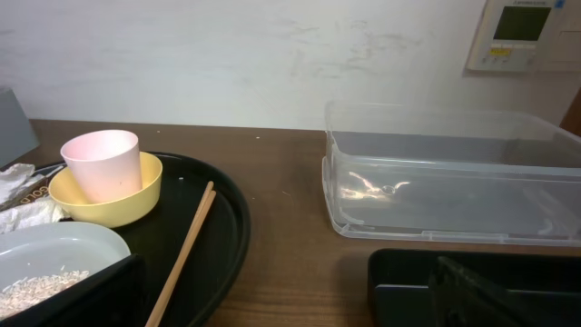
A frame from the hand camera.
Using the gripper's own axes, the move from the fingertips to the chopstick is 10.5 cm left, 13.5 cm down and 13.4 cm forward.
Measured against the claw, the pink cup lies left.
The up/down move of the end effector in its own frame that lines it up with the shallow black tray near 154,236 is 14.4 cm down.
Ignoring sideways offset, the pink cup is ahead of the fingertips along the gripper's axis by 25.0 cm.
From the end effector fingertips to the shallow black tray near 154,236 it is 28.7 cm.
